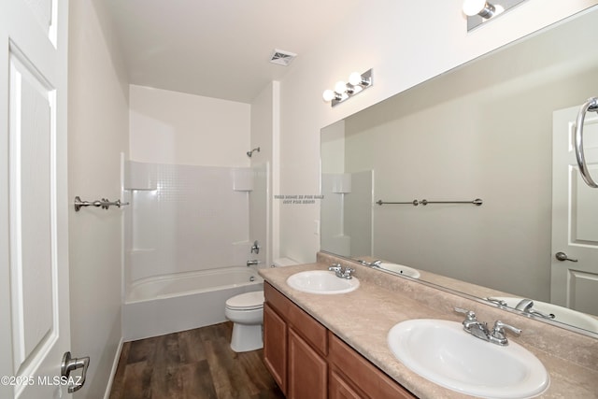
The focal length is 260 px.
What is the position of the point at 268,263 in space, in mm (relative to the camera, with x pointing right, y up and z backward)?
(-349, -729, -2957)

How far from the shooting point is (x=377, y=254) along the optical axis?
1.63 meters

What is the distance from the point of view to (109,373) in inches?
73.7

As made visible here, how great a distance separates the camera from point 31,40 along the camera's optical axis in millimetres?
540

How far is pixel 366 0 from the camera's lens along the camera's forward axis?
64.2 inches

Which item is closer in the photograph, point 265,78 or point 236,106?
point 265,78

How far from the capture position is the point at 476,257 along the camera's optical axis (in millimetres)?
1134

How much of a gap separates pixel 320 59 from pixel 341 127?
0.66 meters

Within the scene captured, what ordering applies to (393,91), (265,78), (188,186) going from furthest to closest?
(188,186) → (265,78) → (393,91)

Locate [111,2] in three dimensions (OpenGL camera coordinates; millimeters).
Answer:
(-1229, 1293, -1689)

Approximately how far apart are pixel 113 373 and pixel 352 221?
7.07ft

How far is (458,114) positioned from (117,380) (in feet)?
9.38

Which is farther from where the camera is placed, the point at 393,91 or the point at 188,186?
the point at 188,186

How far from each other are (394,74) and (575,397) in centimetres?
145

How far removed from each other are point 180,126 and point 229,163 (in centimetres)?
76

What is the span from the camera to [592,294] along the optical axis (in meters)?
0.83

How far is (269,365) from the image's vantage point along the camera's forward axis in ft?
5.69

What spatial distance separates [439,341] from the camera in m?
0.98

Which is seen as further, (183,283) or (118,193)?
(183,283)

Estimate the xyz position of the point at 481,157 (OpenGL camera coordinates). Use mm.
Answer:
(793, 183, -1118)

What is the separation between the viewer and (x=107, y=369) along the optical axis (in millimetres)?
1824

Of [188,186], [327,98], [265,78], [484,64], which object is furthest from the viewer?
[188,186]

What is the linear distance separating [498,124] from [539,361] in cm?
85
